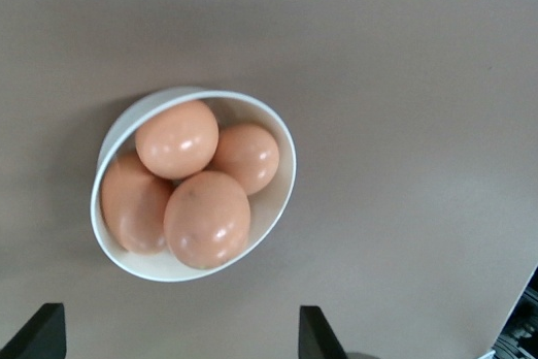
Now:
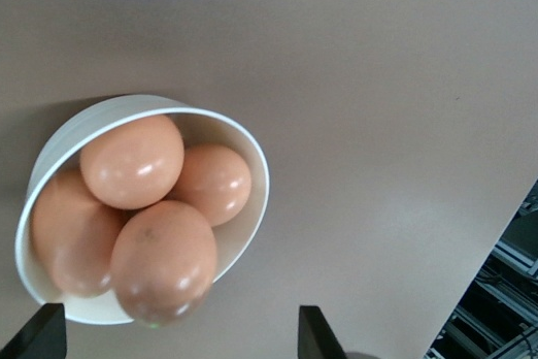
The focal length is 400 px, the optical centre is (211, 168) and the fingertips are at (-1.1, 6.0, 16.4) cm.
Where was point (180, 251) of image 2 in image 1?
[217, 205]
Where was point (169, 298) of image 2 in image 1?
[210, 244]
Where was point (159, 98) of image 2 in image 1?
[195, 88]
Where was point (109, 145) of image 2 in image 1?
[157, 127]
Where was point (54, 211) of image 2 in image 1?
[117, 185]
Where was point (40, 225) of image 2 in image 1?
[107, 196]
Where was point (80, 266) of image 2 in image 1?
[141, 229]
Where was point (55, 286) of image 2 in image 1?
[122, 246]
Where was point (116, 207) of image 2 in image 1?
[166, 178]
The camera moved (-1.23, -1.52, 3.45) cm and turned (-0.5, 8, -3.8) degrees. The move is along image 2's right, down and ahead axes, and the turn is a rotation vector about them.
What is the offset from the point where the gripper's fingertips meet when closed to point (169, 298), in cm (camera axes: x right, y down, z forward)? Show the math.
In image 1: (210, 244)
Lens distortion: small
Without the rotation = (210, 244) rotated by (0.5, -8, 3.8) degrees = (149, 239)
Parallax in y = 239 - 298 = -59 px
Pixels from centre = 239 - 168 = 71 px
Depth = (focal length · move down - pixels from centre · move ahead) / parallax = (400 · (-1.52) - 71 · 3.45) / (-59) = (-608 - 244.95) / (-59) = -852.95 / (-59) = 14.5 cm
Right of the camera = (x - centre x) · depth / focal length = (169 - 211) · 14.5 / 400 = -1.5 cm
Down from the camera = (y - centre y) · depth / focal length = (298 - 168) · 14.5 / 400 = 4.7 cm
Offset = (right, down, depth) - fingertips = (-1.5, 4.7, 14.5) - (-1.1, 6.0, 16.4) = (-0.4, -1.3, -1.9) cm
Would closing now pinch that exact spot? maybe
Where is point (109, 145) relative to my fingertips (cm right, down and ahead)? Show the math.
In image 1: (157, 127)
Lens distortion: small
Without the rotation = (157, 127) rotated by (0.5, -8, 3.8) degrees = (102, 117)
Parallax in y = 117 - 145 = -28 px
Pixels from centre = 117 - 168 = -51 px
Depth = (focal length · move down - pixels from centre · move ahead) / parallax = (400 · (-1.52) - (-51) · 3.45) / (-28) = (-608 - (-175.95)) / (-28) = -432.05 / (-28) = 15.4 cm
Right of the camera = (x - centre x) · depth / focal length = (109 - 211) · 15.4 / 400 = -3.9 cm
Down from the camera = (y - centre y) · depth / focal length = (145 - 168) · 15.4 / 400 = -0.9 cm
Offset = (right, down, depth) - fingertips = (-3.9, -0.9, 15.4) - (-1.1, 6.0, 16.4) = (-2.8, -6.9, -1.0) cm
Would closing now pinch that exact spot? no
